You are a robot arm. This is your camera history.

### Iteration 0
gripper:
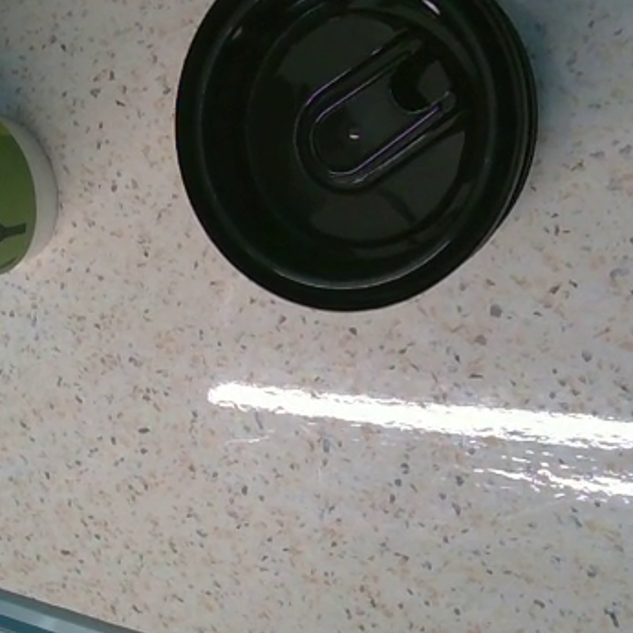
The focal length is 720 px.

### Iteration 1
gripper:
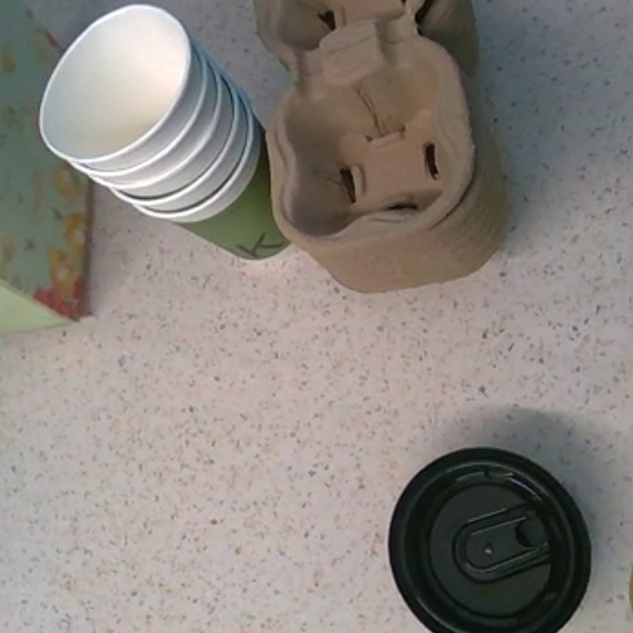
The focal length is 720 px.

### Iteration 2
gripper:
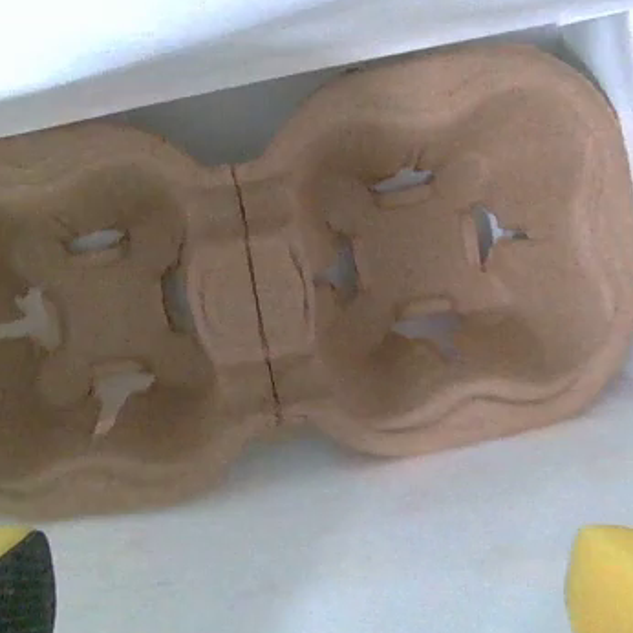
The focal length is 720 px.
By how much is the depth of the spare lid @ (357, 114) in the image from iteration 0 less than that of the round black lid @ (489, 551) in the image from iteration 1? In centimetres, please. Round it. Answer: 15 centimetres

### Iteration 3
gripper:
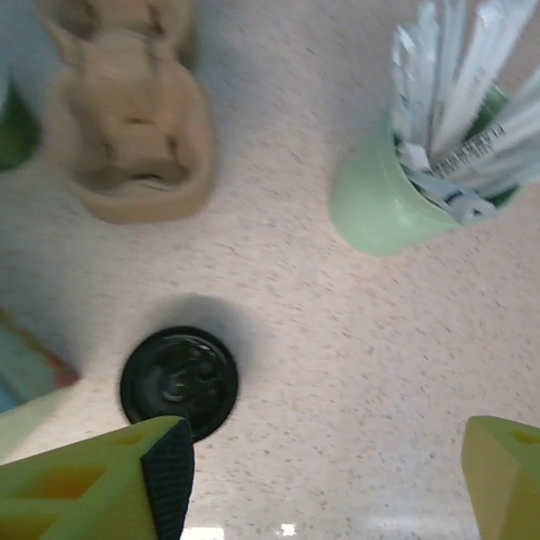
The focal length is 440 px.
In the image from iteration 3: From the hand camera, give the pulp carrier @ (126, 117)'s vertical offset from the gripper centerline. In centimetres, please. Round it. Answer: Up: 3 centimetres
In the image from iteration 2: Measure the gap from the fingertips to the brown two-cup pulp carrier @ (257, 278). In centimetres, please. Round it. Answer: 11 centimetres
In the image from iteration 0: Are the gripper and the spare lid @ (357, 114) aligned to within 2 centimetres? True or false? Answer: False
